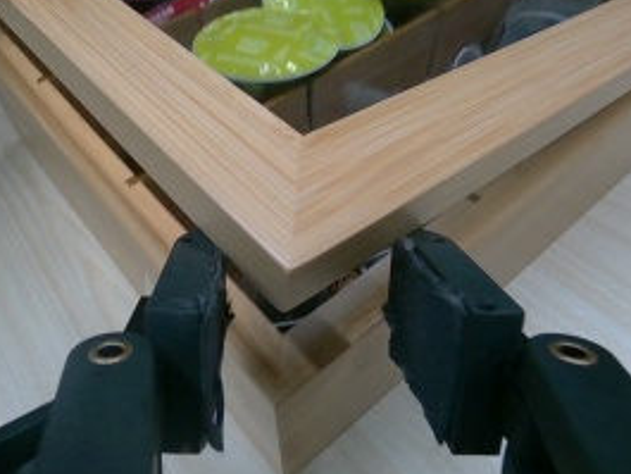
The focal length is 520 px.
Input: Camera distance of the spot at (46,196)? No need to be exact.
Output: ~25 centimetres
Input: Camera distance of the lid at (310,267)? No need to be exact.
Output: ~8 centimetres
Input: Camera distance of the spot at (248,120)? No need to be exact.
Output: ~10 centimetres
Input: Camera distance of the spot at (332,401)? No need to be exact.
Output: ~13 centimetres
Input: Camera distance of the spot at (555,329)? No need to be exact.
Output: ~21 centimetres
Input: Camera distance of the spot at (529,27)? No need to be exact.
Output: ~21 centimetres
